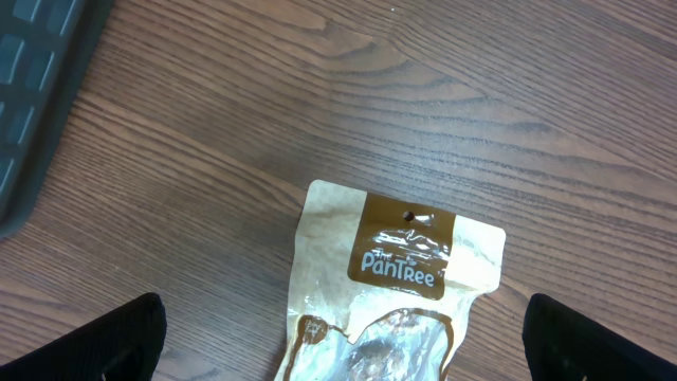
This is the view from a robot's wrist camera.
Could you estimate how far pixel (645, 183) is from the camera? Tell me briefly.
The depth is 26.3 cm.
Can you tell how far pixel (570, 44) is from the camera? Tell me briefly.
I'd estimate 25.4 cm.
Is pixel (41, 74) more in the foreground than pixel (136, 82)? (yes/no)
Yes
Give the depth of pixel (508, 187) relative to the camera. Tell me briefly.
Depth: 26.3 cm.
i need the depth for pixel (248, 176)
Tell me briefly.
Pixel (248, 176) sits about 26.3 cm away.
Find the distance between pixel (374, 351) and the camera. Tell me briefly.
It's 25.2 cm away.
